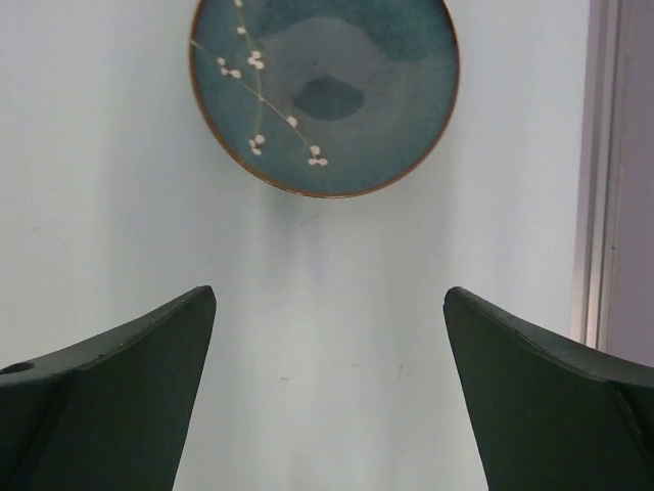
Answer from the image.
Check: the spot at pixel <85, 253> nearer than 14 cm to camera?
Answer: no
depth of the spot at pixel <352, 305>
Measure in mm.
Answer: around 357 mm
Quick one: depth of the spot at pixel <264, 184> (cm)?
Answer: around 34.4 cm
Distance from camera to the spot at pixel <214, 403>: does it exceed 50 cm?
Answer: no
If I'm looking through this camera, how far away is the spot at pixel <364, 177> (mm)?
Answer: around 326 mm
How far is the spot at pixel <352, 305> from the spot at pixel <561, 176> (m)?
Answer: around 0.238 m
